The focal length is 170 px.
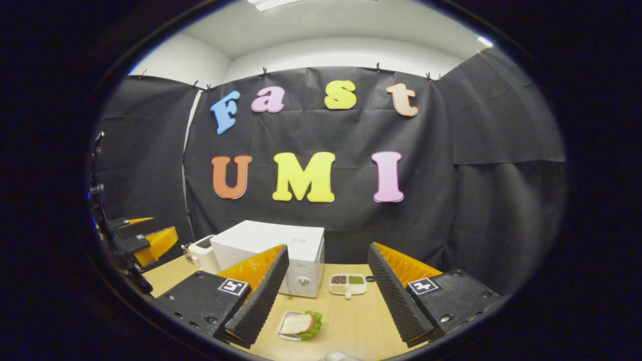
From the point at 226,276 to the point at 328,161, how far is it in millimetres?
835

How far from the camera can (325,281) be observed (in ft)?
1.92

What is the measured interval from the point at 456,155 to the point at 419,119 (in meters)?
0.33

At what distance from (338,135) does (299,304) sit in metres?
0.94

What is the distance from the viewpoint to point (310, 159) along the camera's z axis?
88.9 centimetres

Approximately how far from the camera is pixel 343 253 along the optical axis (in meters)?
0.85

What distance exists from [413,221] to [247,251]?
2.705ft

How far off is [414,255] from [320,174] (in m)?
0.80

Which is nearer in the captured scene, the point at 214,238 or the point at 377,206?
the point at 214,238

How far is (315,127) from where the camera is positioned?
0.87m

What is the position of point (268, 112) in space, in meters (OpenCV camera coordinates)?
(-0.349, -0.523, 0.885)

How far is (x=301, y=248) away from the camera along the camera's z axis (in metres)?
0.49

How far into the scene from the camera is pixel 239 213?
92.3cm

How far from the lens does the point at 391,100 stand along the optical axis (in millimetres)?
801

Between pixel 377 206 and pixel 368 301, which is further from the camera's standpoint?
pixel 377 206

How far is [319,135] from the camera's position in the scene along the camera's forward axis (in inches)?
34.45

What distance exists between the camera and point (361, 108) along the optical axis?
83.5cm

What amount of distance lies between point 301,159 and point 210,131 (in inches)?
29.74

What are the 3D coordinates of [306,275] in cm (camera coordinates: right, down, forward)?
(-5.3, 33.0, 43.7)

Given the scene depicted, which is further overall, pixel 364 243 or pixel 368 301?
pixel 364 243

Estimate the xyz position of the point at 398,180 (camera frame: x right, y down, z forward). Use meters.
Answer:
(0.406, -0.025, 0.794)
